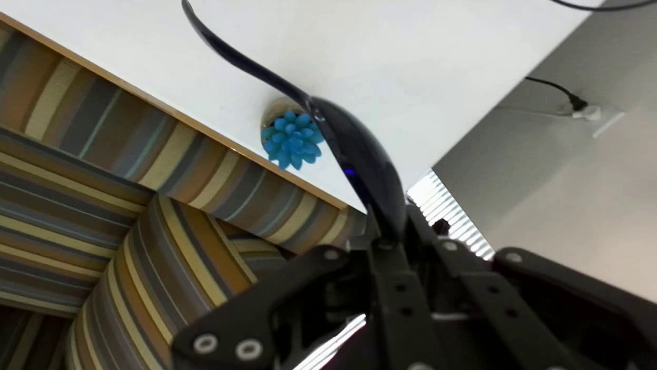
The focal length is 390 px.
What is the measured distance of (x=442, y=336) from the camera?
0.088 m

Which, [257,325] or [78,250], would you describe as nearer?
[257,325]

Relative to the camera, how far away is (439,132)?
49.7 cm

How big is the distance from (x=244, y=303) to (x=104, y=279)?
82.3cm

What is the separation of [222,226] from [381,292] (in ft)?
1.808

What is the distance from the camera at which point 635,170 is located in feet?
2.361

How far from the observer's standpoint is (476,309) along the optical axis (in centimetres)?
9.3

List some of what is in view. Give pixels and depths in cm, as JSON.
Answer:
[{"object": "spoon", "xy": [360, 150], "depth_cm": 14.8}]

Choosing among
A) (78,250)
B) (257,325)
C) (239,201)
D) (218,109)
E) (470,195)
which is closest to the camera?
(257,325)

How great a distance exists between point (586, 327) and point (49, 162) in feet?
2.550

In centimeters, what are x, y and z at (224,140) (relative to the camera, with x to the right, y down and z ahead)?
(-12.6, -5.3, 46.7)

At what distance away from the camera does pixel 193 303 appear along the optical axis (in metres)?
0.618

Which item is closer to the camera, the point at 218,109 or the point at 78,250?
the point at 218,109

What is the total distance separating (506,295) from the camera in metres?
0.096

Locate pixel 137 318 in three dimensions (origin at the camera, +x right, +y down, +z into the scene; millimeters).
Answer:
(-341, 238, 691)

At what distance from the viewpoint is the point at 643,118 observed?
73.8cm

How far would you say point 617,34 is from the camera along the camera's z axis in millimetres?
816

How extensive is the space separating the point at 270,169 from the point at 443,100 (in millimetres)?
240
